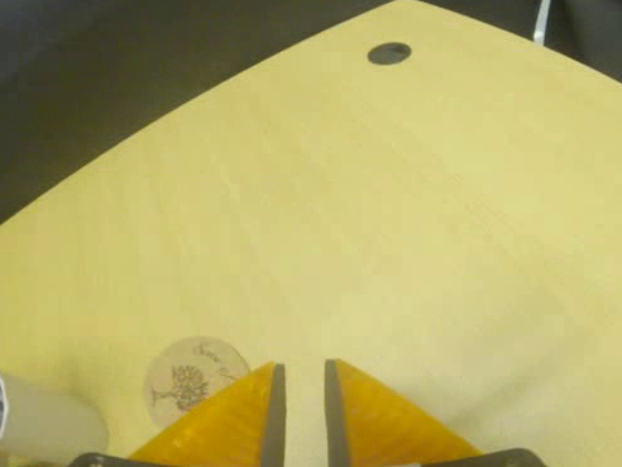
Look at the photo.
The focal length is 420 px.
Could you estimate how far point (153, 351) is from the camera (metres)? 0.318
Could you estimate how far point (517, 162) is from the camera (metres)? 0.314
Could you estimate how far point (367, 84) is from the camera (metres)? 0.451
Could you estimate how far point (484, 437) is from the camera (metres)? 0.207
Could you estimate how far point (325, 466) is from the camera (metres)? 0.227
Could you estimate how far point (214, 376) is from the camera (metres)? 0.287
